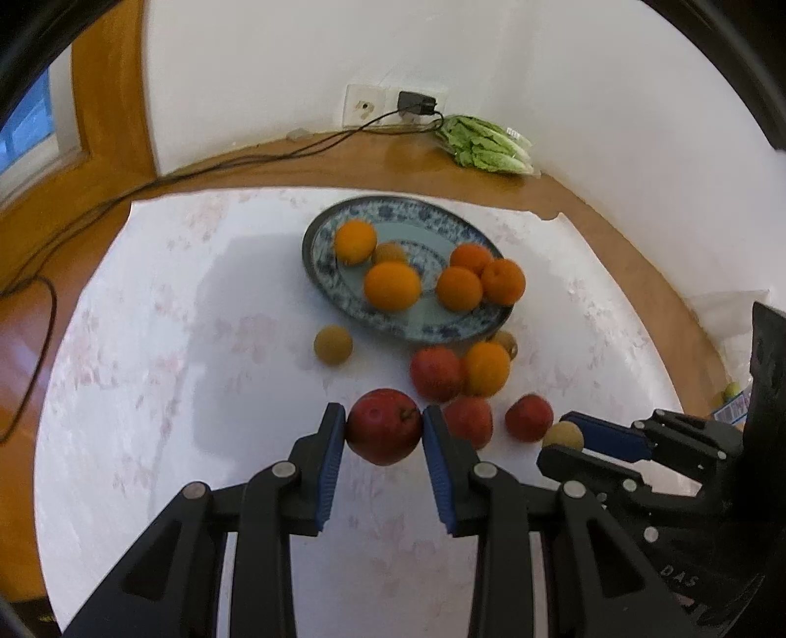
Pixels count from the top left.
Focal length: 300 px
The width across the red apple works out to 1.2 inches.
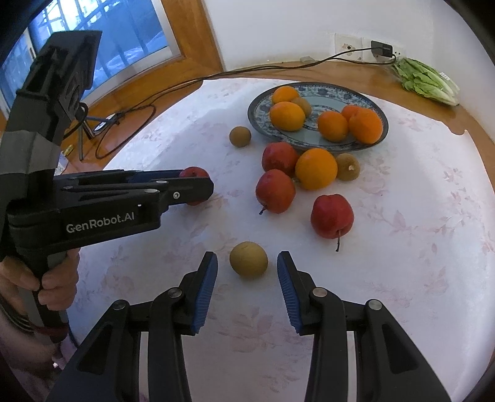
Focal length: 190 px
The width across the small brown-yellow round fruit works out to 1.0 inches.
